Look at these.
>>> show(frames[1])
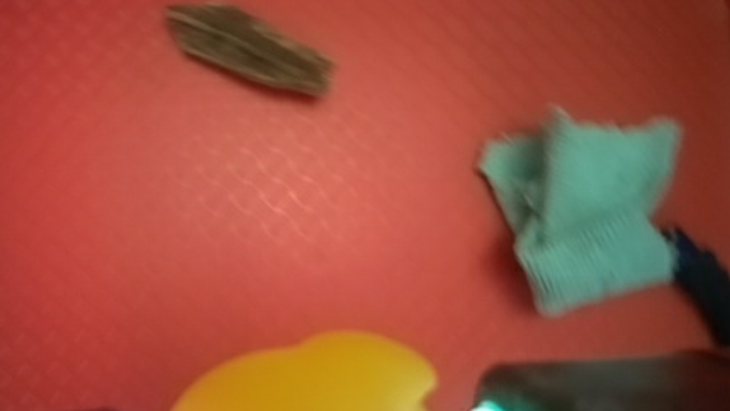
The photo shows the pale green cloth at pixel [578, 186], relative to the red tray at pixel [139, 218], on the right.
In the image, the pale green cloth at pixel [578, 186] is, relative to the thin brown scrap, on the right.
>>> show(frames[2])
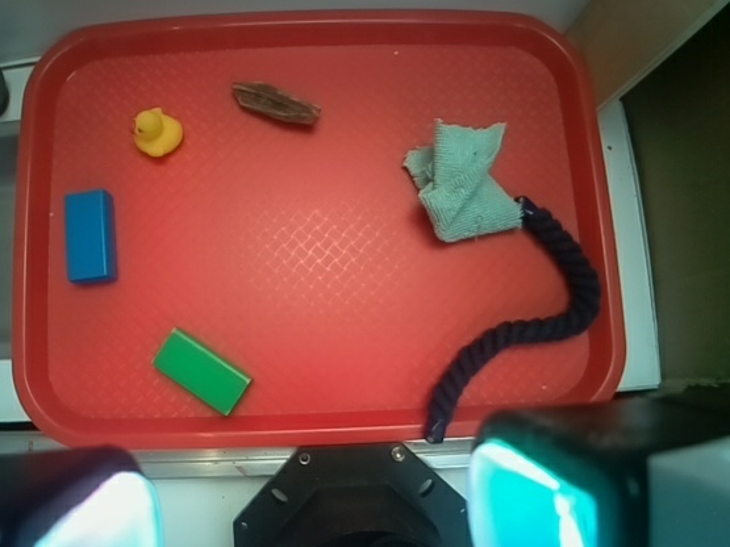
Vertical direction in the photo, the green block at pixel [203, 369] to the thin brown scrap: up.
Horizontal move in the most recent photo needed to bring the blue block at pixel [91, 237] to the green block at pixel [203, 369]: right.
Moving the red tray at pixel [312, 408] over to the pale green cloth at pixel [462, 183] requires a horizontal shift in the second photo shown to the right.
